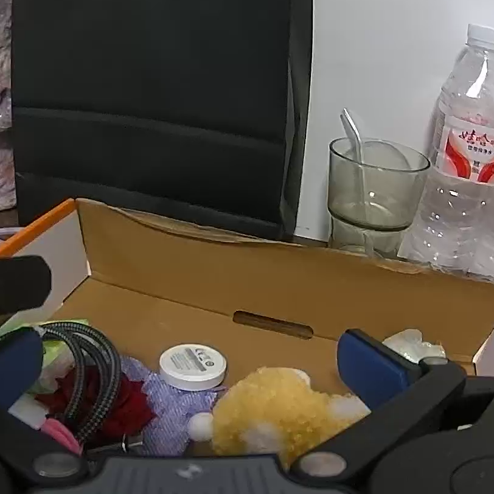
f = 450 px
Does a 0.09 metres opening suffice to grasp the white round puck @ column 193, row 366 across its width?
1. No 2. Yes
2
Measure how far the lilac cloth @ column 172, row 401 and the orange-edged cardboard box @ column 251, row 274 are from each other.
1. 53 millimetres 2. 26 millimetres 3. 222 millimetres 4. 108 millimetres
4
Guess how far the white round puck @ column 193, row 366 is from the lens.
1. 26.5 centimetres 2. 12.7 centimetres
1
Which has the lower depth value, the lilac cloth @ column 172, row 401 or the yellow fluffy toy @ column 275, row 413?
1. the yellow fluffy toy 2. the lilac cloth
1
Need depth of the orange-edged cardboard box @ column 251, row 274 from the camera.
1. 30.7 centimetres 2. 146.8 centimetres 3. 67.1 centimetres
1
